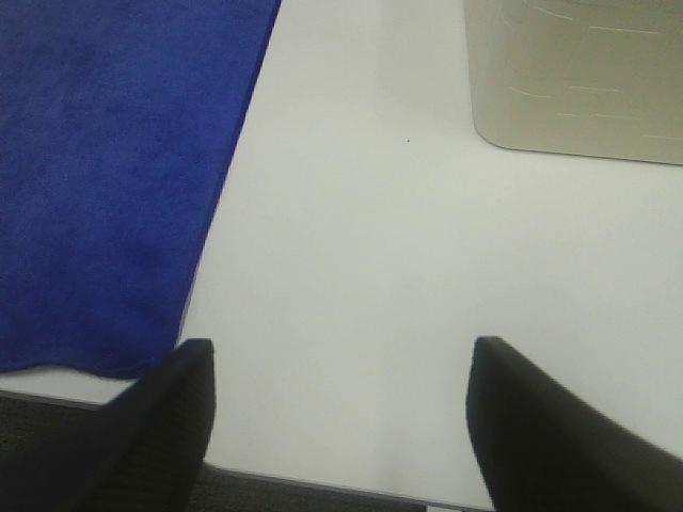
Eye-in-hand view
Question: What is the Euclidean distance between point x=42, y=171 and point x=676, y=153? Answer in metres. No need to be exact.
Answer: I'd say 0.48 m.

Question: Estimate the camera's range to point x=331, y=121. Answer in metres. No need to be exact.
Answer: Maybe 0.44 m.

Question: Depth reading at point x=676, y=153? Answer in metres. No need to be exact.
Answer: That's 0.40 m.

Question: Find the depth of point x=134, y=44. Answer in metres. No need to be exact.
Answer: Roughly 0.50 m from the viewpoint.

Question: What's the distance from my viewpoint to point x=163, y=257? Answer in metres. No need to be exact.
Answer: Its depth is about 0.37 m.

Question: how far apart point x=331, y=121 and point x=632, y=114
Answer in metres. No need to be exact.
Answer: Close to 0.22 m.

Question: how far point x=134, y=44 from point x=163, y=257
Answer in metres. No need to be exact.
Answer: Approximately 0.24 m.

